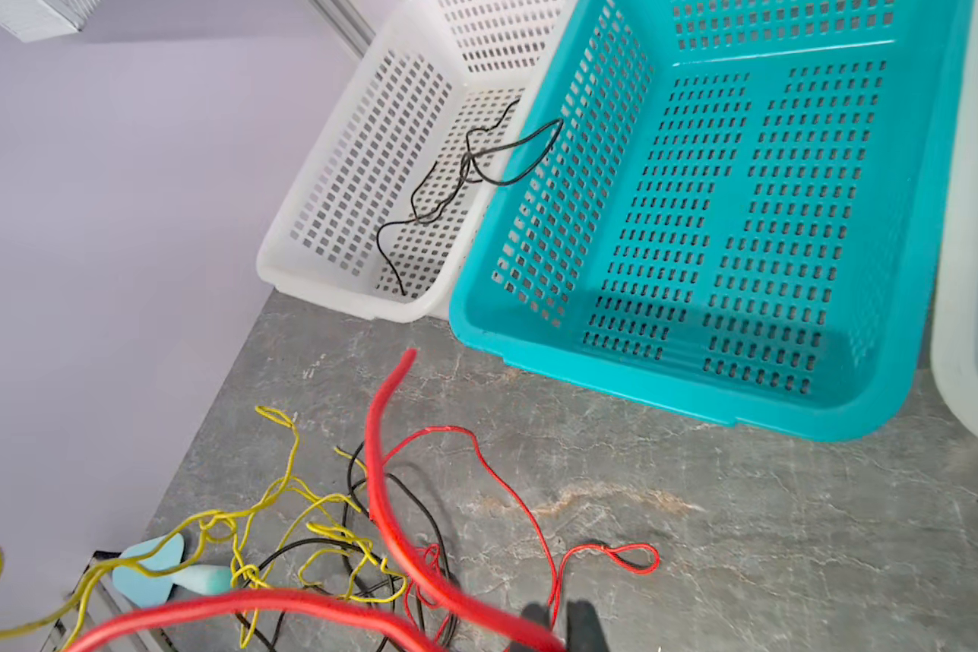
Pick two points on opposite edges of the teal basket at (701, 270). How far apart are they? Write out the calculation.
Real size ≈ 26.0 cm
Opposite edges: (533, 110), (947, 178)
Size in pixels = √((947 − 533)² + (178 − 110)²) = 420 px
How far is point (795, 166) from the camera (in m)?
0.38
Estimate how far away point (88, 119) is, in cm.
54.5
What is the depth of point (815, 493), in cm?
30.0
